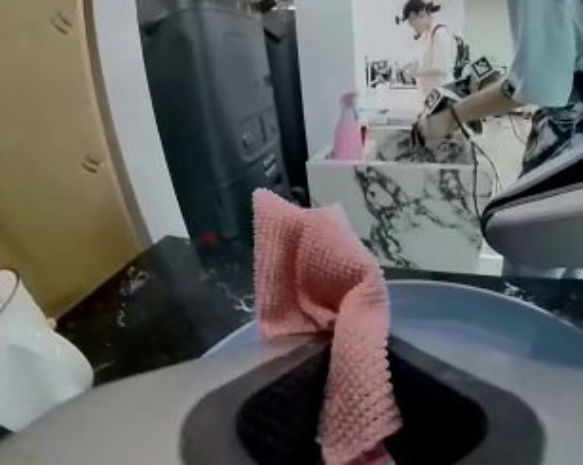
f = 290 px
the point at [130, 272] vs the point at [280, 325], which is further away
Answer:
The point at [130, 272]
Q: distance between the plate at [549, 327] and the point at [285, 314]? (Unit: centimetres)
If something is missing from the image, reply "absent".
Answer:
15.4 cm
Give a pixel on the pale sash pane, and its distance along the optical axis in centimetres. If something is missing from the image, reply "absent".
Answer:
absent
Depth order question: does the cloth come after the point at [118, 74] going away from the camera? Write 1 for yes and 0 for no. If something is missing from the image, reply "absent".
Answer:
0
